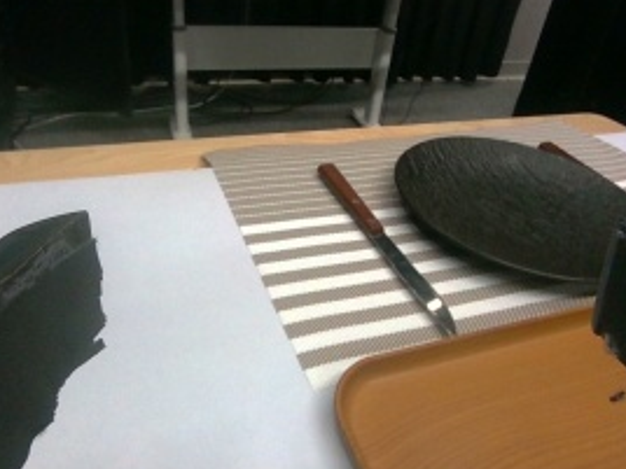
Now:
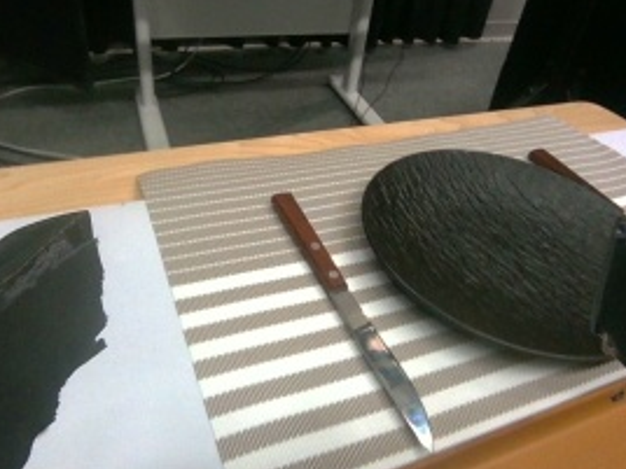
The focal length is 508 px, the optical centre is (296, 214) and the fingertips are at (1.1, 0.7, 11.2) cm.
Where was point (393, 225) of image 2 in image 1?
[421, 188]
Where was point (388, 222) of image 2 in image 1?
[417, 186]
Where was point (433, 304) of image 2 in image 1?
[458, 240]
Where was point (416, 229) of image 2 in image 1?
[441, 193]
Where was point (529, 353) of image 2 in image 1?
[538, 277]
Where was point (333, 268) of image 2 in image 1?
[372, 217]
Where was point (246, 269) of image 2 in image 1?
[299, 217]
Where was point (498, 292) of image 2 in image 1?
[510, 239]
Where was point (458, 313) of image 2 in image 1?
[480, 247]
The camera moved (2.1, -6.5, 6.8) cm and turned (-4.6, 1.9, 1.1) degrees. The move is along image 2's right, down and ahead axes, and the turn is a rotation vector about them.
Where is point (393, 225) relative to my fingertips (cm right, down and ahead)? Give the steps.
Match in image 1: (421, 188)
Lens distortion: small
Corrected for the turn = (421, 188) rotated by (4.6, -1.9, -1.1) degrees = (403, 145)
Shift in y = 145 − 225 = -80 px
Pixels from centre = 145 − 214 = -69 px
Depth = (focal length × move down − pixels from centre × move ahead) / shift = (508 × (-6.5) − (-69) × 6.8) / (-80) = (-3302 − (-469.2)) / (-80) = -2832.8 / (-80) = 35.4 cm
Right of the camera = (x − centre x) × depth / focal length = (393 − 296) × 35.4 / 508 = 6.8 cm
Down from the camera = (y − centre y) × depth / focal length = (225 − 214) × 35.4 / 508 = 0.8 cm
Offset = (right, down, depth) − fingertips = (6.8, 0.8, 35.4) − (1.1, 0.7, 11.2) = (5.7, 0.1, 24.2) cm
If I closed now, would that point be between the fingertips? no
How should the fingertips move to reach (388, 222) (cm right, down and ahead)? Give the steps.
Match in image 1: (417, 186)
Lens distortion: small
Corrected for the turn = (417, 186) rotated by (4.6, -1.9, -1.1) degrees = (399, 143)
Shift in y = 143 − 222 = -79 px
Pixels from centre = 143 − 214 = -71 px
Depth = (focal length × move down − pixels from centre × move ahead) / shift = (508 × (-6.5) − (-71) × 6.8) / (-79) = (-3302 − (-482.8)) / (-79) = -2819.2 / (-79) = 35.7 cm
Right of the camera = (x − centre x) × depth / focal length = (388 − 296) × 35.7 / 508 = 6.5 cm
Down from the camera = (y − centre y) × depth / focal length = (222 − 214) × 35.7 / 508 = 0.6 cm
Offset = (right, down, depth) − fingertips = (6.5, 0.6, 35.7) − (1.1, 0.7, 11.2) = (5.4, -0.1, 24.5) cm
If I closed now, would that point be between the fingertips? no
